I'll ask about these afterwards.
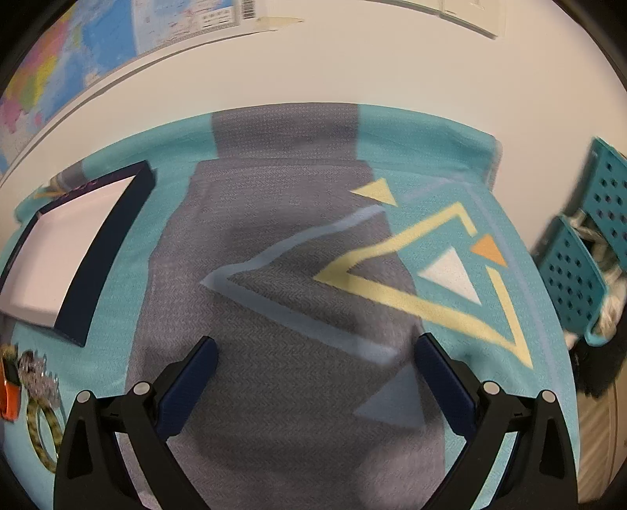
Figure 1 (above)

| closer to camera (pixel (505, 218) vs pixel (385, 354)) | Pixel (385, 354). |
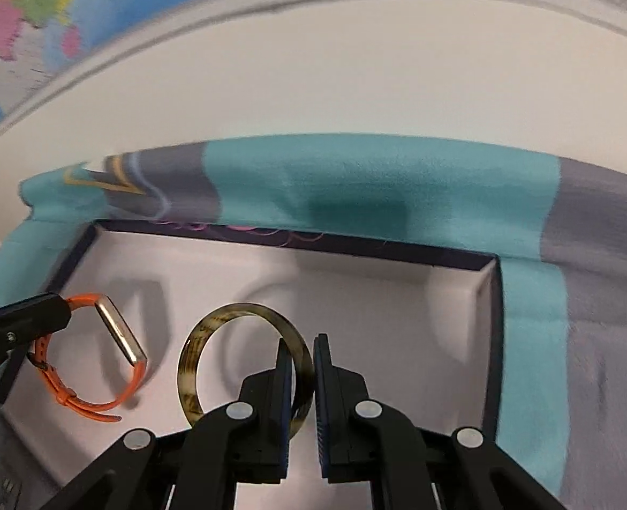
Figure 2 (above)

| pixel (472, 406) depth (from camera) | 125 mm. |
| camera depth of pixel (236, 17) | 165 mm. |
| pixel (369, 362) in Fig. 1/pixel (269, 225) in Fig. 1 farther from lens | Pixel (269, 225) in Fig. 1. |
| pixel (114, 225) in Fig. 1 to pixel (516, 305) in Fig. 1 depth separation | 28 mm. |
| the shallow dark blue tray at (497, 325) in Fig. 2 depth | 124 mm. |
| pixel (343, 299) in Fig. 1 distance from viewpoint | 126 mm. |
